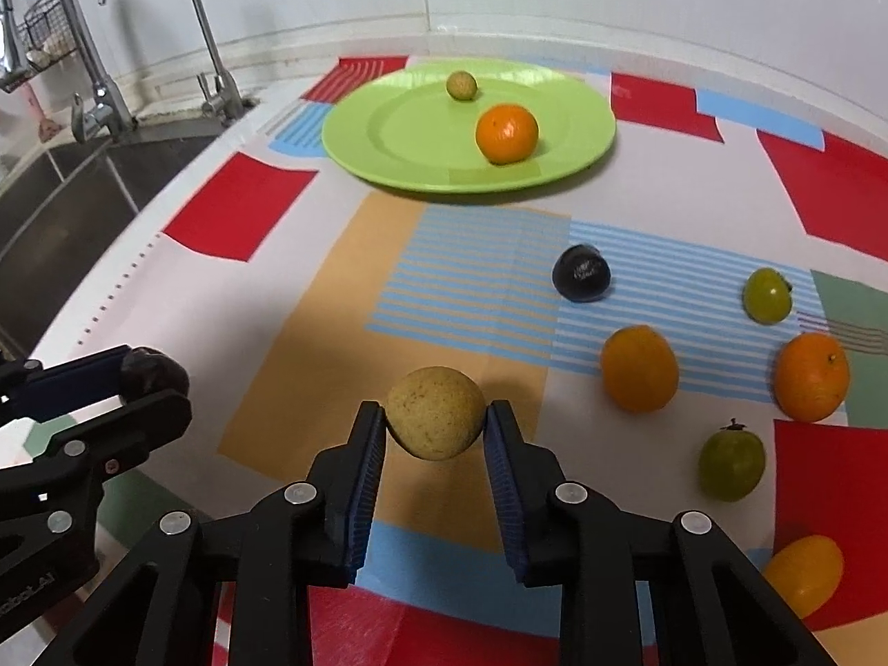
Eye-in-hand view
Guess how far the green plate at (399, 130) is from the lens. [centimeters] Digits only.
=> 30.5
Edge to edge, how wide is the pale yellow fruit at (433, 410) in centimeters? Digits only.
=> 2.5
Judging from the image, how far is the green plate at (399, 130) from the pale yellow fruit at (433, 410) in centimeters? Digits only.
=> 25.7
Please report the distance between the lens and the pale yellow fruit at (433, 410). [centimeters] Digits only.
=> 10.3
